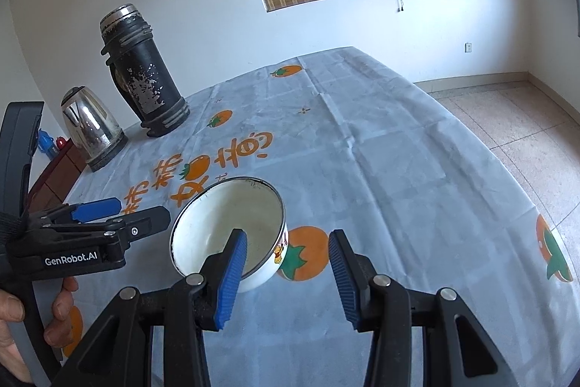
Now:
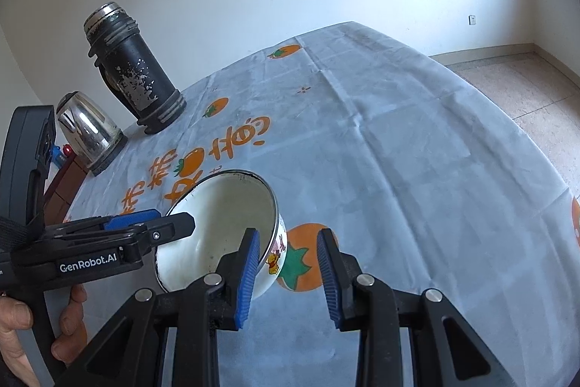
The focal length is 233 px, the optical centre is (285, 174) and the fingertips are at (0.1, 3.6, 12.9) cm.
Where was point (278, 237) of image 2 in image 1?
[283, 234]
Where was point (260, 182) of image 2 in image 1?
[269, 189]
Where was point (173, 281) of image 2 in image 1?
[187, 267]
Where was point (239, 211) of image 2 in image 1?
[247, 213]
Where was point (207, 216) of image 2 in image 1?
[216, 215]
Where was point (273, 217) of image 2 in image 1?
[280, 218]
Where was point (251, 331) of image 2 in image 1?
[254, 315]
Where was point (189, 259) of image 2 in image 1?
[198, 250]
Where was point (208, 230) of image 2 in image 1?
[216, 227]
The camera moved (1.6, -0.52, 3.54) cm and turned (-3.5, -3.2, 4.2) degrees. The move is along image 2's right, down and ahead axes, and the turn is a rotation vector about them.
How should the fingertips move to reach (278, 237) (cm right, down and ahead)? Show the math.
Match in image 1: (283, 234)
Lens distortion: small
Corrected for the turn = (283, 234) rotated by (3.5, 3.2, -4.2) degrees = (300, 219)
Shift in x = 300 − 278 = 22 px
Pixels from centre = 300 − 285 = 15 px
Depth = (focal length × move right − pixels from centre × move ahead) ÷ shift = (233 × 1.6 − 15 × 3.54) ÷ 22 = (372.8 − 53.1) ÷ 22 = 319.7 ÷ 22 = 14.5 cm
Right of the camera = (x − centre x) × depth ÷ focal length = (278 − 285) × 14.5 ÷ 233 = -0.4 cm
Down from the camera = (y − centre y) × depth ÷ focal length = (237 − 174) × 14.5 ÷ 233 = 3.9 cm
From the fingertips = (right, down, depth) − fingertips = (-0.4, 3.9, 14.5) − (0.1, 3.6, 12.9) = (-0.5, 0.3, 1.6) cm
Would the fingertips close on that exact spot? maybe
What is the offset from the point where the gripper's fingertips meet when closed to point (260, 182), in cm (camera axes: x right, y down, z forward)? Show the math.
Match in image 1: (269, 189)
Lens distortion: small
Corrected for the turn = (269, 189) rotated by (3.5, 3.2, -4.2) degrees = (283, 175)
Shift in x = 283 − 260 = 23 px
Pixels from centre = 283 − 285 = -2 px
Depth = (focal length × move right − pixels from centre × move ahead) ÷ shift = (233 × 1.6 − (-2) × 3.54) ÷ 23 = (372.8 − (-7.08)) ÷ 23 = 379.88 ÷ 23 = 16.5 cm
Right of the camera = (x − centre x) × depth ÷ focal length = (260 − 285) × 16.5 ÷ 233 = -1.8 cm
Down from the camera = (y − centre y) × depth ÷ focal length = (182 − 174) × 16.5 ÷ 233 = 0.6 cm
From the fingertips = (right, down, depth) − fingertips = (-1.8, 0.6, 16.5) − (0.1, 3.6, 12.9) = (-1.9, -3.0, 3.6) cm
Would the fingertips close on that exact spot? no
